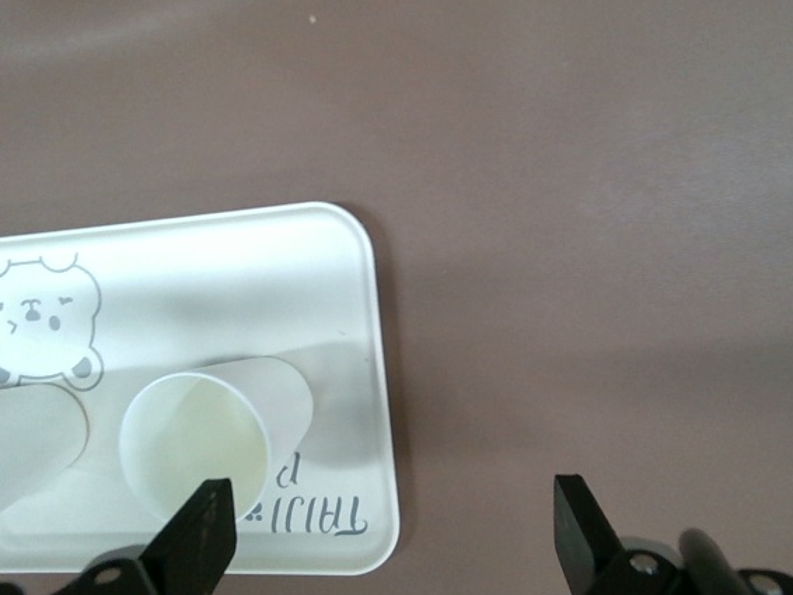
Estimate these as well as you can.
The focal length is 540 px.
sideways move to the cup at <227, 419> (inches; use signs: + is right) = -4.3
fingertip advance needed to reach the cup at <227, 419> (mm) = 158
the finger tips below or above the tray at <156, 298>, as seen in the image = below
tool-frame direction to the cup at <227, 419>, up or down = down
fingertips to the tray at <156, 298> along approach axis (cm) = 17.9
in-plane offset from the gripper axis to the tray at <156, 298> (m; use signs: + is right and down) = [-0.158, -0.033]
